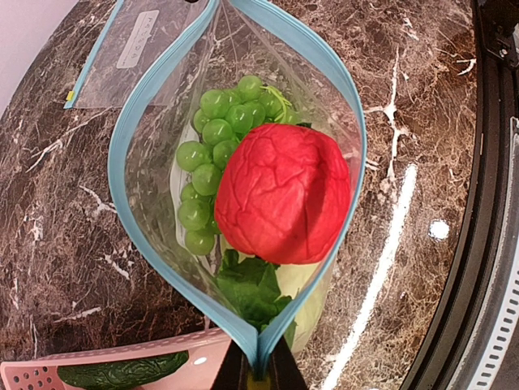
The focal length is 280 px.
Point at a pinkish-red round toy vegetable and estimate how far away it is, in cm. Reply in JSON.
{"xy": [281, 207], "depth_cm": 10.3}
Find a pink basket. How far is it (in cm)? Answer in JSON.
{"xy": [186, 378], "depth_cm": 23.0}
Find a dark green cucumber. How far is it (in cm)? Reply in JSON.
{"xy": [130, 374], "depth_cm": 20.1}
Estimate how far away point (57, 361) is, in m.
0.167
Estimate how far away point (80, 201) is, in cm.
28.5
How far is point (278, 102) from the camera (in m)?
0.167
